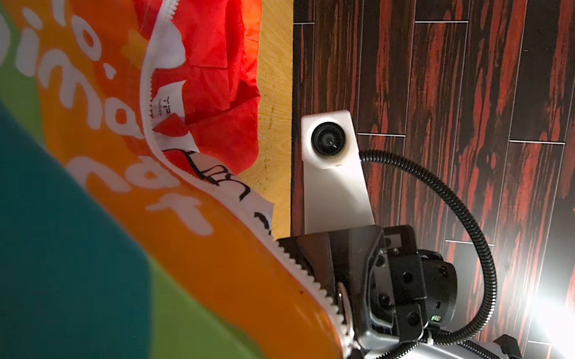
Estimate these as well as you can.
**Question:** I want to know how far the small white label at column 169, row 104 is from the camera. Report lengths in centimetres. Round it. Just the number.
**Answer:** 30

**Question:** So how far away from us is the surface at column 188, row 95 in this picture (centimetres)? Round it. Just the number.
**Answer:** 31

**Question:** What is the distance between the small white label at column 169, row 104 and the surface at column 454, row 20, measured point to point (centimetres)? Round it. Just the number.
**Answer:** 60

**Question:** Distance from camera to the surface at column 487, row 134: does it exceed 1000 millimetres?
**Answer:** no

